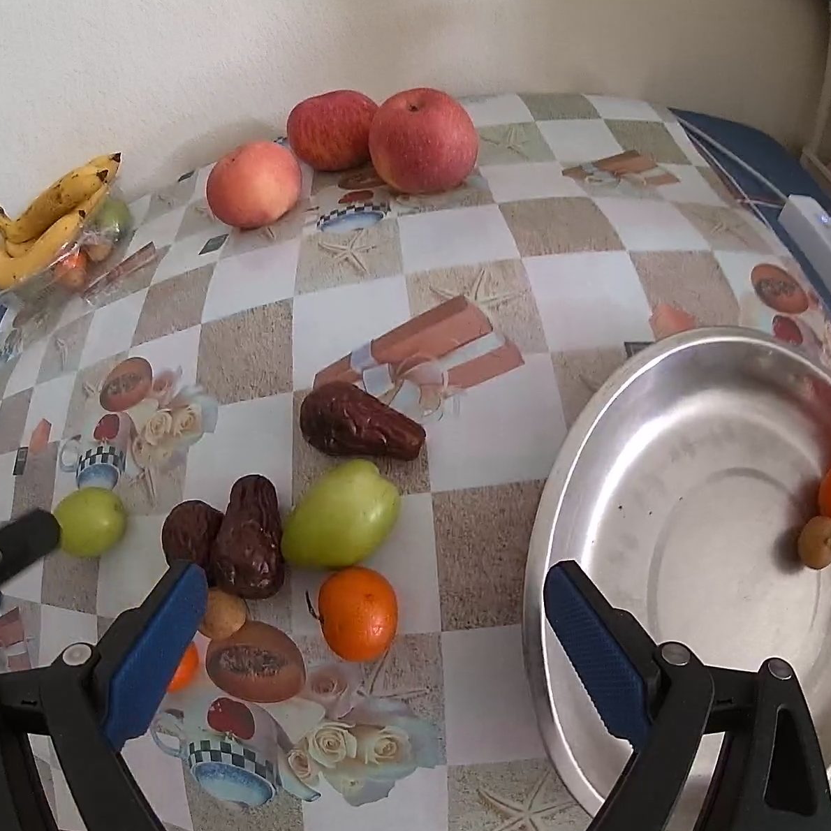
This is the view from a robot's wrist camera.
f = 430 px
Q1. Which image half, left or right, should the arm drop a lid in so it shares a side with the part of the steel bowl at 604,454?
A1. right

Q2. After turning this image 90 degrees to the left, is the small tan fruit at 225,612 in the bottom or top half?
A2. bottom

